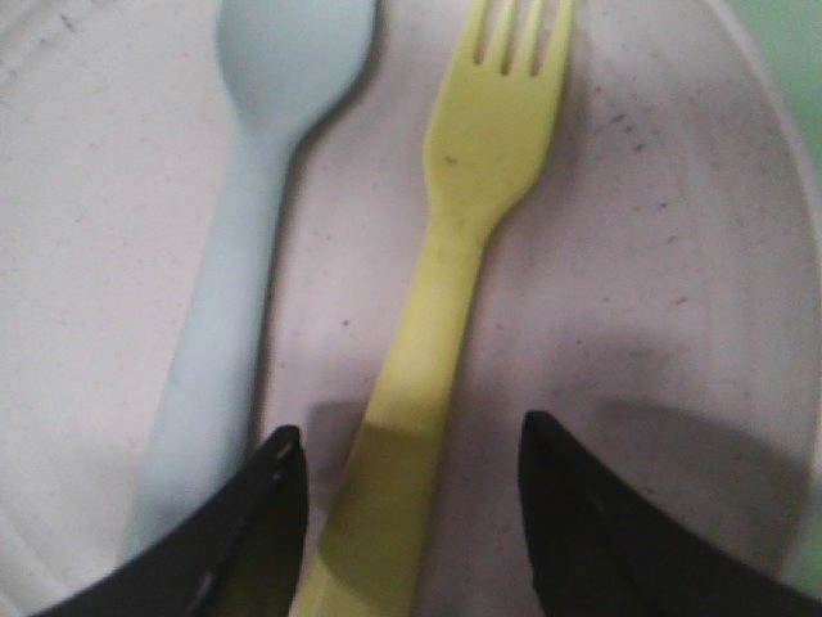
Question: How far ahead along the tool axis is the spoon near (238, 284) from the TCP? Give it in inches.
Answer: Approx. 0.9 in.

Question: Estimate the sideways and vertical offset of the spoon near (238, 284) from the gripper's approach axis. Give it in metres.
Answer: Move 0.037 m left and 0.028 m up.

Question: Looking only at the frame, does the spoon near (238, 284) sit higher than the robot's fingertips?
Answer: Yes.

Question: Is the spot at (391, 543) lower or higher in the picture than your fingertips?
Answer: In the picture, the spot at (391, 543) appears lower than the fingertips.

